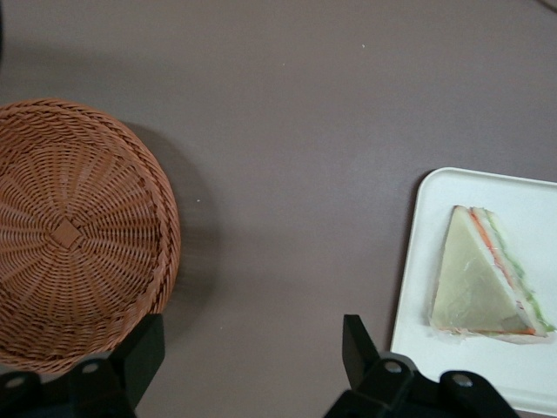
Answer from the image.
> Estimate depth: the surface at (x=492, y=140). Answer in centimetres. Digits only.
38.9
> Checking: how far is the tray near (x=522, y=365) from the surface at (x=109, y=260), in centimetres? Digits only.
50.1
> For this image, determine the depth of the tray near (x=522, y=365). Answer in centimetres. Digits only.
39.3
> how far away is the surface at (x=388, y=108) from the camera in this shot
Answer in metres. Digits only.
0.392
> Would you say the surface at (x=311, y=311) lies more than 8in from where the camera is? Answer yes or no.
yes
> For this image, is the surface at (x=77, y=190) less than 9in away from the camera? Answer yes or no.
no
